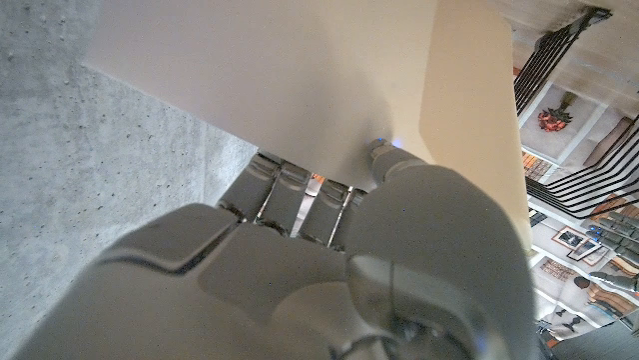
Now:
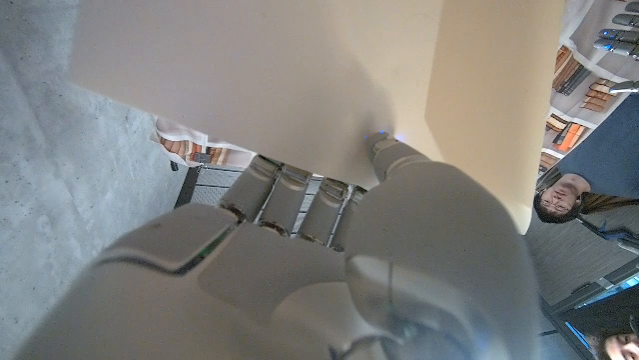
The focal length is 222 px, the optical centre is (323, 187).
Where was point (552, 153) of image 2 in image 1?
[627, 297]
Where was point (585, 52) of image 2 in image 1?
out of view
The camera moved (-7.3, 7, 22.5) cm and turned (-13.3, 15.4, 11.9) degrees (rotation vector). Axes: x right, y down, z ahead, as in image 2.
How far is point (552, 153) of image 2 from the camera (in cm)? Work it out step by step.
In image 1: (627, 297)
Lens distortion: small, but non-square pixels can throw off triangulation
Depth by eye: about 101.1 cm
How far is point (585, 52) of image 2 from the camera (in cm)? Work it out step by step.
In image 1: out of view, so can't triangulate
Depth by eye: about 80.8 cm
